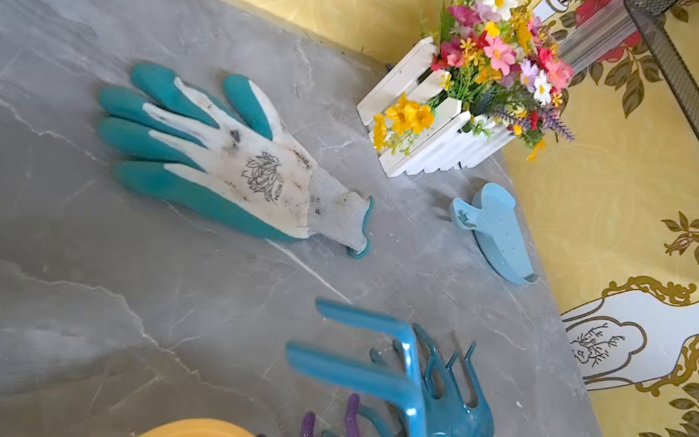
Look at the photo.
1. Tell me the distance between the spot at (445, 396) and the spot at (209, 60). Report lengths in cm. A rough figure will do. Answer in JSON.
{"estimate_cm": 36}
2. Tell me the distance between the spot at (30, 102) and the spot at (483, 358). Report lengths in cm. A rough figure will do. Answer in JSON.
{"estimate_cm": 44}
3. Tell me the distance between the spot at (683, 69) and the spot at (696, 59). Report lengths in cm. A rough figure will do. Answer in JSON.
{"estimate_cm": 4}
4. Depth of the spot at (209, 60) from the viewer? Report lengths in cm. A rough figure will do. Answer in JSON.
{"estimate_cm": 42}
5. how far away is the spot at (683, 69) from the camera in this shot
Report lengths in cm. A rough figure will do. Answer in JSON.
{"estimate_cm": 53}
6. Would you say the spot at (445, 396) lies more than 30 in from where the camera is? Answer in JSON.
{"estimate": false}
